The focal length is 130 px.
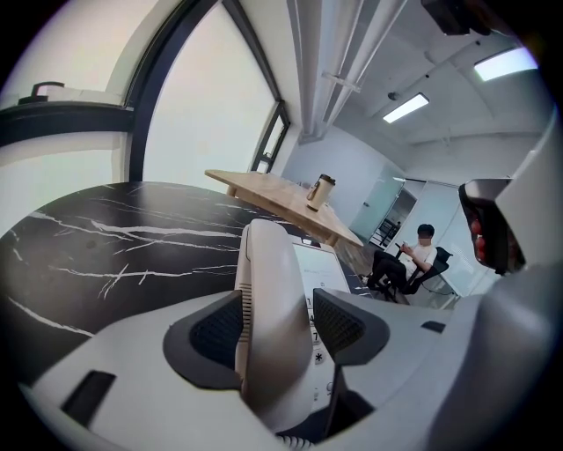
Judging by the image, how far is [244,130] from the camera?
1.238 m

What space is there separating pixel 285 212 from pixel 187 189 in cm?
35.2

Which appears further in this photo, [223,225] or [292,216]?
[292,216]

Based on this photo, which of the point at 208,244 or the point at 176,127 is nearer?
the point at 208,244

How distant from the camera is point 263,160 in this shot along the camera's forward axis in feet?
7.286

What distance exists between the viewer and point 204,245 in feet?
0.664

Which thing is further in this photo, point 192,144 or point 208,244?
point 192,144

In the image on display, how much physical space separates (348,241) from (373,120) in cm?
409.8

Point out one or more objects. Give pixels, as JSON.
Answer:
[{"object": "tabletop", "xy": [105, 247]}, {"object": "handset", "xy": [269, 325]}]

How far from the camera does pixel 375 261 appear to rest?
1.555 metres

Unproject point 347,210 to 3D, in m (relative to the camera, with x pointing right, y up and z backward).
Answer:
(1.916, 0.429, -3.467)

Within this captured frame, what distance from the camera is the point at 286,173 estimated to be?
10.332 feet

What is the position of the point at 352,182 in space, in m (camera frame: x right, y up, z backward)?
(1.968, 1.139, -3.197)

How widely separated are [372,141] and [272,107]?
289.4 centimetres

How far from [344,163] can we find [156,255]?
385.5cm

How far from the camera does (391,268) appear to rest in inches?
48.48

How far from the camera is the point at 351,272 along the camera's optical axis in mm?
319

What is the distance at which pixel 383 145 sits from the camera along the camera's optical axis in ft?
8.852
